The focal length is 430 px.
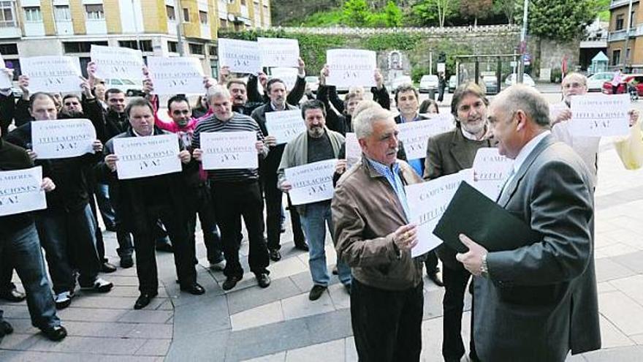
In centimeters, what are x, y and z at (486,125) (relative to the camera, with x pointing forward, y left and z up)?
(307, -116, 39)

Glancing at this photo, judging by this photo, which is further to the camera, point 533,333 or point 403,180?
point 403,180

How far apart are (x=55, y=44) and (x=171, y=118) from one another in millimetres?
36398

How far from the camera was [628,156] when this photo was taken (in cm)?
358

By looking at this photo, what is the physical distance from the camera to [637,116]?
3.54m

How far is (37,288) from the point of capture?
3.56 metres

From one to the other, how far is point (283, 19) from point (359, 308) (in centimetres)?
7544

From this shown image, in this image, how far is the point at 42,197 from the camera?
3.46 metres

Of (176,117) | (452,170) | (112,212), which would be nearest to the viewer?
(452,170)

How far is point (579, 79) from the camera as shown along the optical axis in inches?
152

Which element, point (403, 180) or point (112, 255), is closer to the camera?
point (403, 180)

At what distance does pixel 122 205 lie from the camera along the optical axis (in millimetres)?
4133

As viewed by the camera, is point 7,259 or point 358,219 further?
point 7,259

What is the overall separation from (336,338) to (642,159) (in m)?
2.88

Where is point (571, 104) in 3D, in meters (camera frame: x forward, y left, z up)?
(3.65, -2.09, 0.64)

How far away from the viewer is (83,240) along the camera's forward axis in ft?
14.2

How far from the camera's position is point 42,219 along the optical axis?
4.09 metres

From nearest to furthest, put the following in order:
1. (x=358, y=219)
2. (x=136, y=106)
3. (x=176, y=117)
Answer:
(x=358, y=219)
(x=136, y=106)
(x=176, y=117)

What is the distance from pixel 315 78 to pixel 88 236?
3024cm

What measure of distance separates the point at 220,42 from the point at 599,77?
28662mm

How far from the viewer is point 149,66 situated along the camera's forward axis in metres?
4.72

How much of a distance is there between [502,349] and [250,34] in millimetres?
44474

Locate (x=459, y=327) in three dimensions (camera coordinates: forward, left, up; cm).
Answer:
(294, -94, -99)
